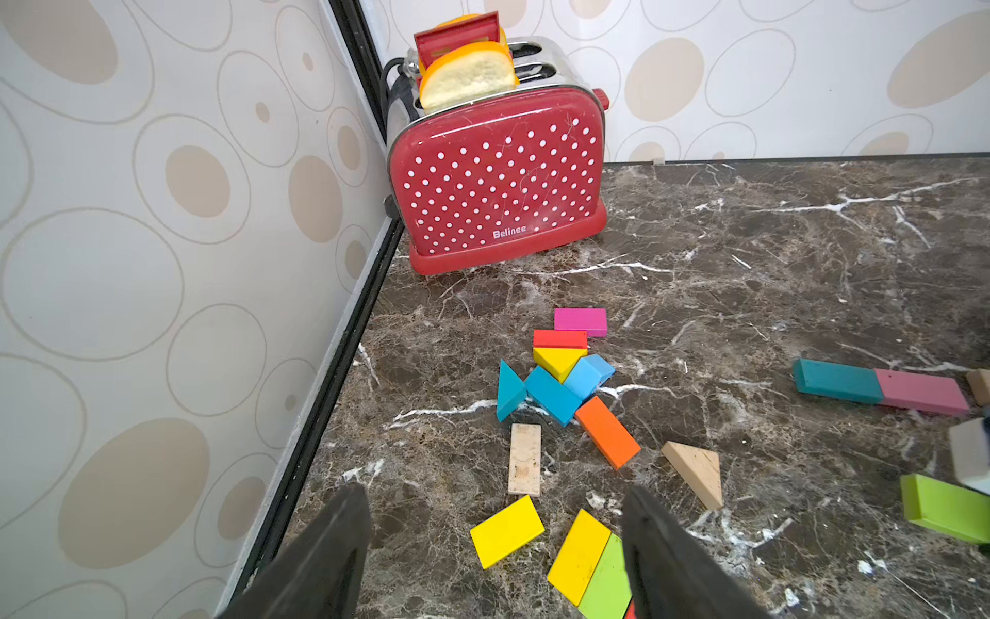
Q1. Quick question, how long is the yellow block at [513, 527]?
A1. Approximately 0.060 meters.

Q2. Report the depth value at the pink rectangular wooden brick at [572, 319].
A2. Approximately 0.406 meters.

